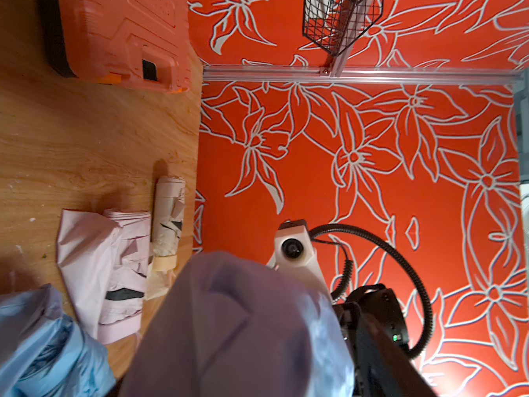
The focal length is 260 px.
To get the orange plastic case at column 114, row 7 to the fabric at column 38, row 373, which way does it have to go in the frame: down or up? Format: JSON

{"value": "down"}

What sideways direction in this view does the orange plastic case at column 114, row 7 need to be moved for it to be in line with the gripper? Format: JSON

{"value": "right"}

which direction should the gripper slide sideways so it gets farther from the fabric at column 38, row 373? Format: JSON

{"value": "right"}

